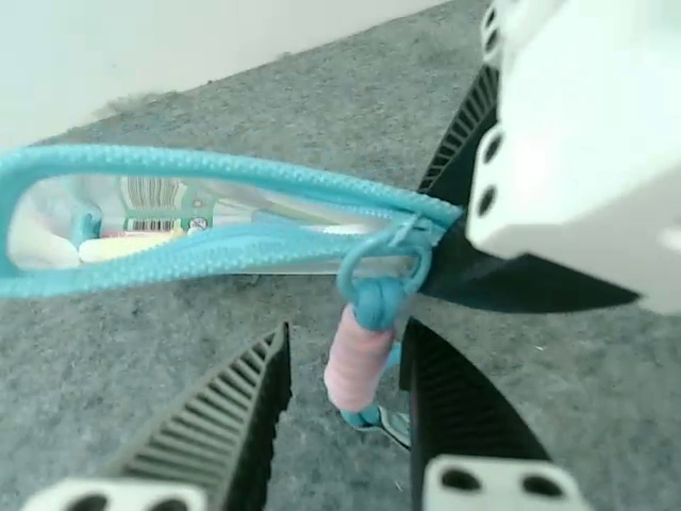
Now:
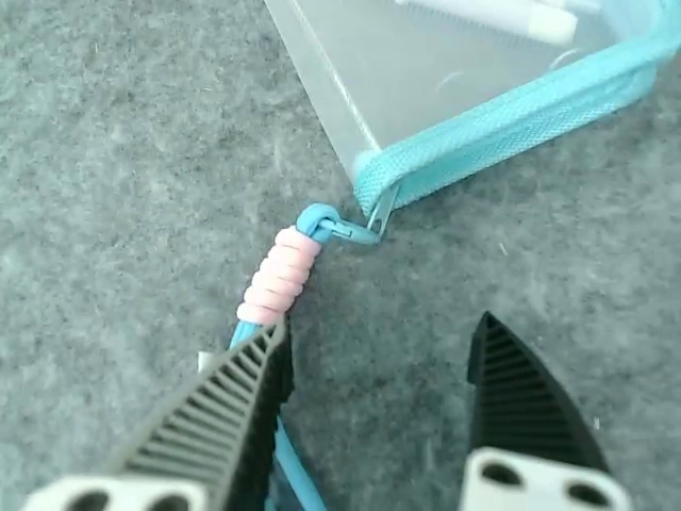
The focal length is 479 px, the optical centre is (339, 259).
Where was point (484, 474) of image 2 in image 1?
on the gripper
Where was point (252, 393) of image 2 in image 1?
on the gripper
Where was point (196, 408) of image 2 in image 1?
on the gripper
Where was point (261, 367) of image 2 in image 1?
on the gripper
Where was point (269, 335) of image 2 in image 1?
on the gripper
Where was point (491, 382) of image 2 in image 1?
on the gripper
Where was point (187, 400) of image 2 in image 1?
on the gripper
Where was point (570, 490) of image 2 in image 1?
on the gripper
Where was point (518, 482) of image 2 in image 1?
on the gripper
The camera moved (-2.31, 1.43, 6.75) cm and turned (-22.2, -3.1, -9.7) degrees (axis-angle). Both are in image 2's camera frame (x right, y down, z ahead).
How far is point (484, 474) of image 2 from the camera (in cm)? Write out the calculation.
Match in image 1: it moves with the camera, so can't triangulate
Depth: about 7.8 cm
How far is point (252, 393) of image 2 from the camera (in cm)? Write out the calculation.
Match in image 1: it moves with the camera, so can't triangulate
Depth: about 9.8 cm
